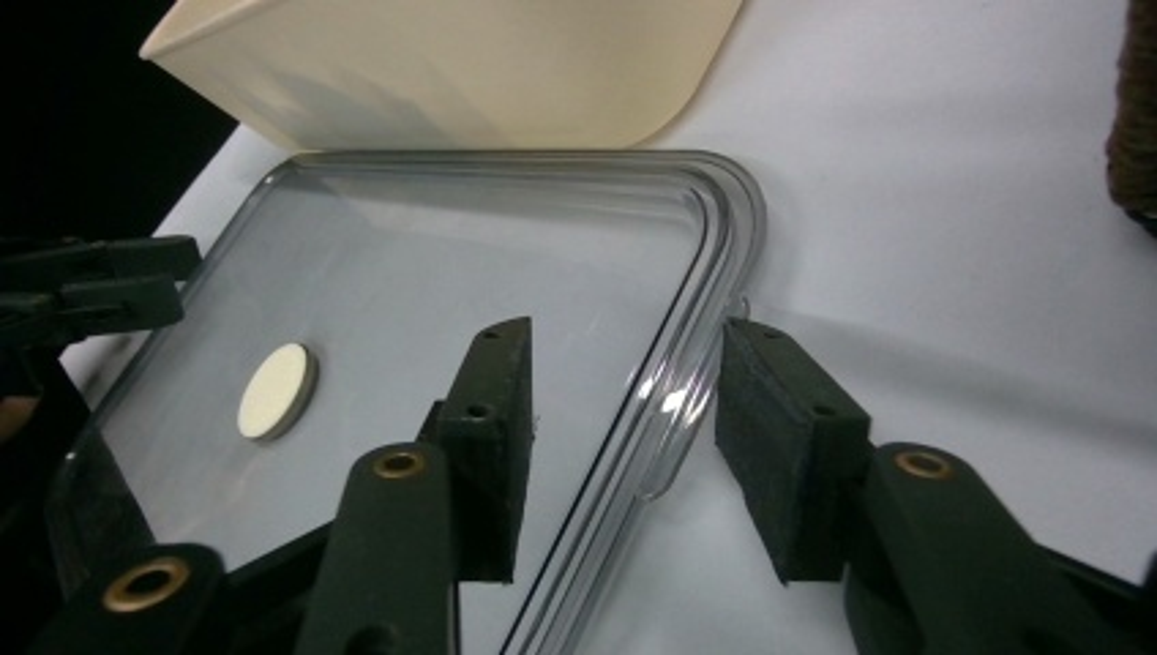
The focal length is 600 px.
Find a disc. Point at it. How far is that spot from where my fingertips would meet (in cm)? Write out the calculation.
Where the fingertips would meet: pixel (623, 362), depth ~ 11.2 cm
Disc: pixel (276, 391), depth ~ 20.2 cm
Forward = object depth - fingertip depth = 20.2 - 11.2 = 9.0 cm
Right of the fingertips ~ -11.1 cm
Down from the fingertips ~ 1.5 cm
Distance = sqrt(forward**2 + right**2 + down**2) = sqrt(9.0**2 + (-11.1)**2 + 1.5**2) = 14.4 cm
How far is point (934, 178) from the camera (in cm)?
11.4
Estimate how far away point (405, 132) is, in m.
0.217
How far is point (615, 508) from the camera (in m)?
0.115
